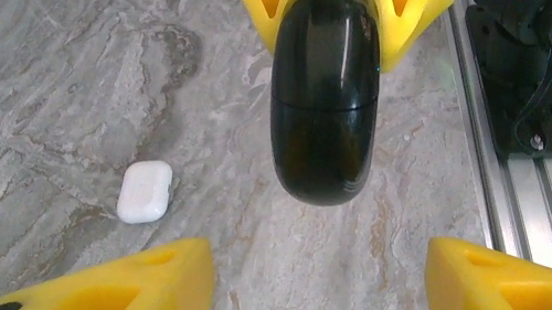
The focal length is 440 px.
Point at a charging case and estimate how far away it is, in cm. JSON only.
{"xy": [324, 105], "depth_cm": 8.3}
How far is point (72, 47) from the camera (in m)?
0.560
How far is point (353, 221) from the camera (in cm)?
36.5
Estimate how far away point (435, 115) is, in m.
0.421
